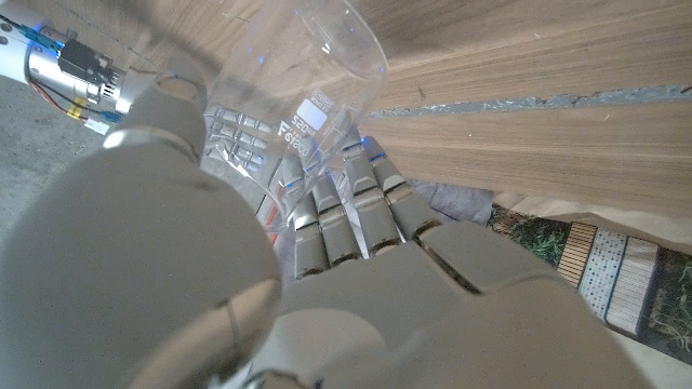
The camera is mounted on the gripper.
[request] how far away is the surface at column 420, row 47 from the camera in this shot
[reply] 8.9 inches.
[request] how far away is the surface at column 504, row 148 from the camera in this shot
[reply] 12.8 inches.
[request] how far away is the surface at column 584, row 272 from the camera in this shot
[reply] 13.9 inches.
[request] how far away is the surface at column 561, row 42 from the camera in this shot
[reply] 6.9 inches.
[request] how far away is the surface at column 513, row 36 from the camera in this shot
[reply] 7.3 inches.
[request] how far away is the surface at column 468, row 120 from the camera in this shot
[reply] 11.7 inches.
